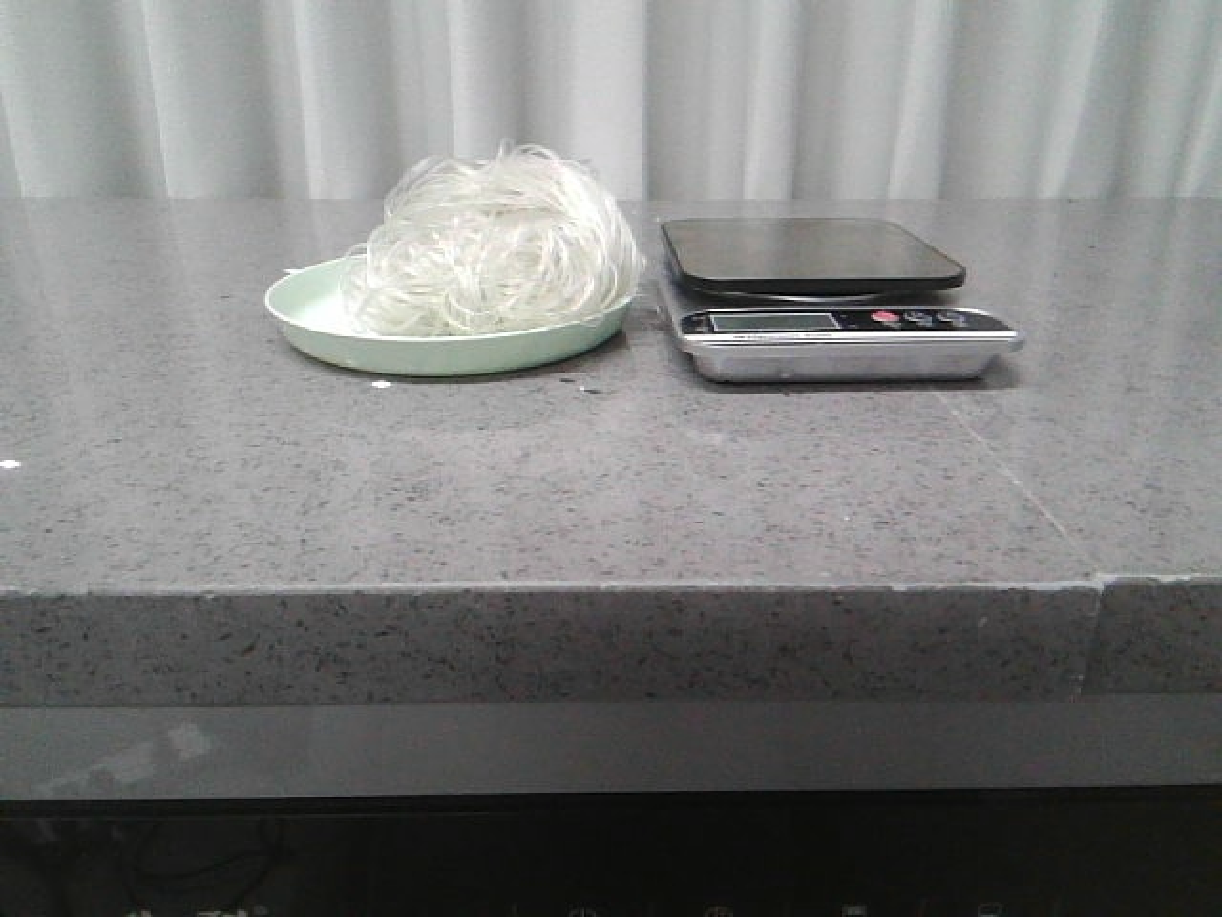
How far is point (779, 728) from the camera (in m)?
0.30
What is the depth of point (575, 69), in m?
0.83
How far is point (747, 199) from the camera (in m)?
0.85
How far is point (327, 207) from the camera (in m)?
0.85
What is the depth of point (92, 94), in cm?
85.2
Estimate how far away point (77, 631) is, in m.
0.26
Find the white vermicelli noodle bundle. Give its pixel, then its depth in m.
(514, 237), 0.414 m
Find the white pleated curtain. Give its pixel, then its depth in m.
(102, 100), 0.865 m
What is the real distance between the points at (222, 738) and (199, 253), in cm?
68.1
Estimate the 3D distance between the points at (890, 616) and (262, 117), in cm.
83.0
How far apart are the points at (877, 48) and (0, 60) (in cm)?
77.5
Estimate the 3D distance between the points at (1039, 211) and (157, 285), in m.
0.86
